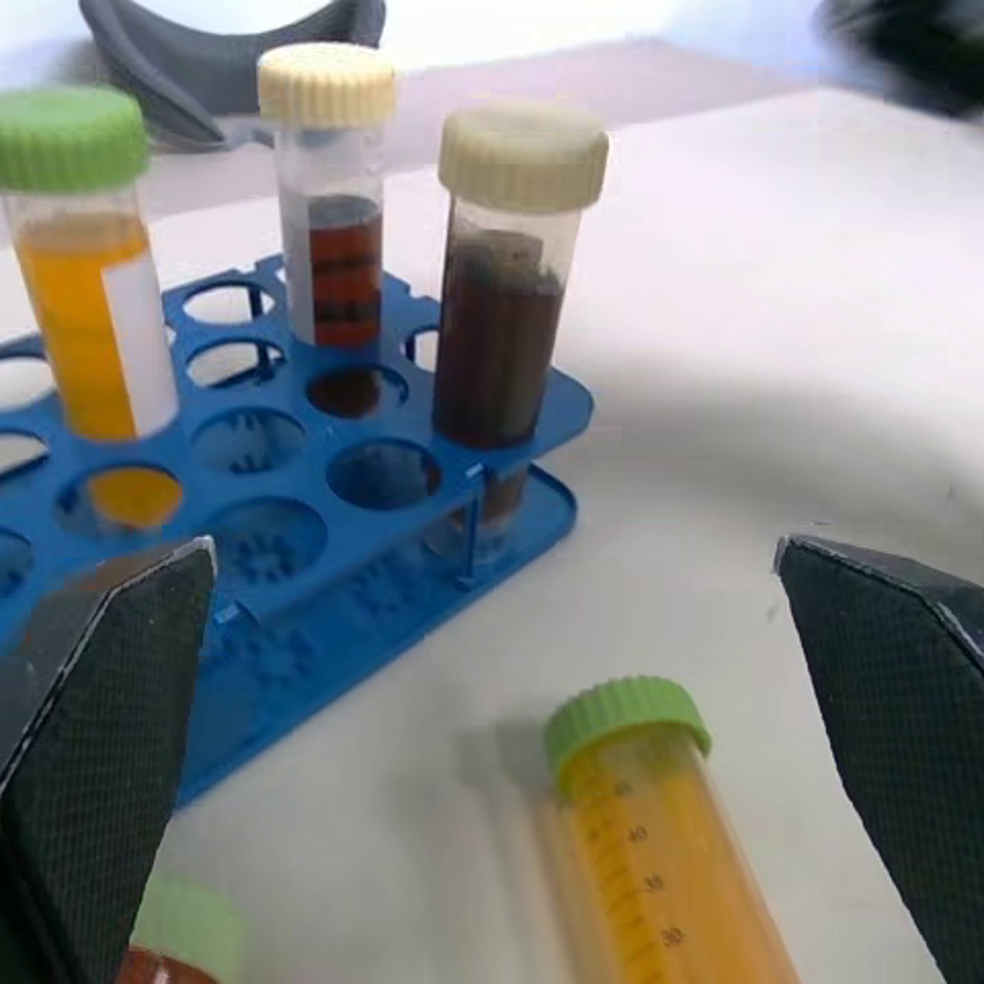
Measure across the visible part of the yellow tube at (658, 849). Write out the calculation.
Physical size ≈ 2.8 cm
Endpoints: (586, 877), (726, 824)
Size in pixels = √((726 − 586)² + (877 − 824)²) = 150 px
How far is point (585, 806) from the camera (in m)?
0.160
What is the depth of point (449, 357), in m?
0.197
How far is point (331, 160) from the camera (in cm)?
20.6
